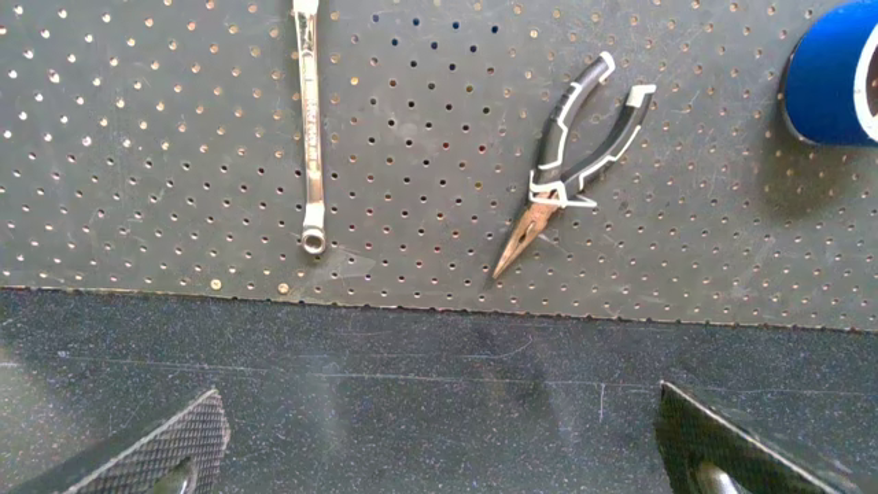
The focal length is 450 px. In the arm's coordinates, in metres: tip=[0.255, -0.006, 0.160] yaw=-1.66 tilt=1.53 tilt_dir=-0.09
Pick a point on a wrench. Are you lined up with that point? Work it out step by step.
Wrench: at (312, 125)
Where the gripper would land, going straight down: below the picture
Offset right in the picture ~ -0.095 m
Offset up in the picture ~ 0.228 m
Picture right, in the arm's axes = (cos(yaw), sin(yaw)) = (cos(-1.66), sin(-1.66)) = (-0.089, -0.996)
Picture up, in the arm's axes = (-sin(yaw), cos(yaw)) = (0.996, -0.089)
Move = offset right * picture right + offset up * picture up = -0.095 * (-0.089, -0.996) + 0.228 * (0.996, -0.089) = (0.236, 0.074) m
New position = tip + move = (0.255, -0.006) + (0.236, 0.074) = (0.491, 0.068) m
Distance to move = sqrt(0.236**2 + 0.074**2) = 0.247 m
Lined up (within 0.02 m)? 0.247 >= 0.02, so no
